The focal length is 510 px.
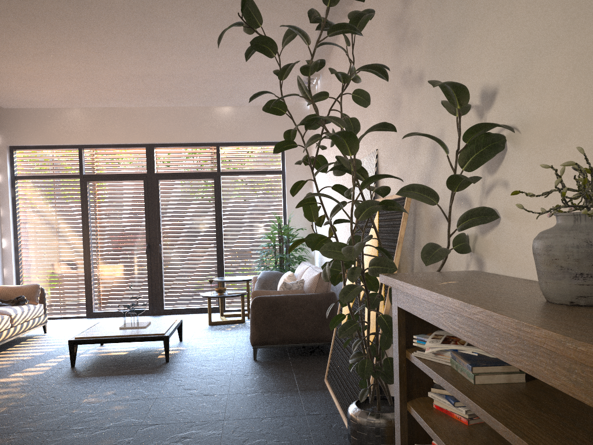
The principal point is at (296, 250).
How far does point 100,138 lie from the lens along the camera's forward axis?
27.8 feet

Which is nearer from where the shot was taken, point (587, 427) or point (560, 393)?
point (587, 427)

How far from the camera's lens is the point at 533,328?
1.06 meters

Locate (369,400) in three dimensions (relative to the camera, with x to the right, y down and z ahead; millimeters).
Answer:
(426, 878, 3005)

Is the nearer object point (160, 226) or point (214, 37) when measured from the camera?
point (214, 37)

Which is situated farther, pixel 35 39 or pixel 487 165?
pixel 35 39

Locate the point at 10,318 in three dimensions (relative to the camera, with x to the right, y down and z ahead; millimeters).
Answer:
(-3538, 837, 6349)

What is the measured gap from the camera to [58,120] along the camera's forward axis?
843cm

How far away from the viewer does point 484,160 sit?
6.78 ft

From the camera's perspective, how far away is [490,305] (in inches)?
52.6

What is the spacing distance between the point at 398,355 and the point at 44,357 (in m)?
5.06

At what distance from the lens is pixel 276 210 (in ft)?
29.4

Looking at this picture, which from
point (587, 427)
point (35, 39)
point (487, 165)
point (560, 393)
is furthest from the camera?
point (35, 39)

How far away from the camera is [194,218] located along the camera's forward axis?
8.84 metres

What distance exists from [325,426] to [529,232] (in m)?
2.21

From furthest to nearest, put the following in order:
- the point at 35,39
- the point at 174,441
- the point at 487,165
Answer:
1. the point at 35,39
2. the point at 174,441
3. the point at 487,165

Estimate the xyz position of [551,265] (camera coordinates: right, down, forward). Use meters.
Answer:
(0.64, 0.04, 1.29)

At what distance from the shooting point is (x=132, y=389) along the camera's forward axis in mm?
4605

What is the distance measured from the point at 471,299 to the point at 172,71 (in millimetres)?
5915

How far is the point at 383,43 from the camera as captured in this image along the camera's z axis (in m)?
3.87

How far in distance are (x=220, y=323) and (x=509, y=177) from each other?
6.15 metres

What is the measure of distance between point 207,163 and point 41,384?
4.92 metres

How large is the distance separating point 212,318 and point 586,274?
735 cm
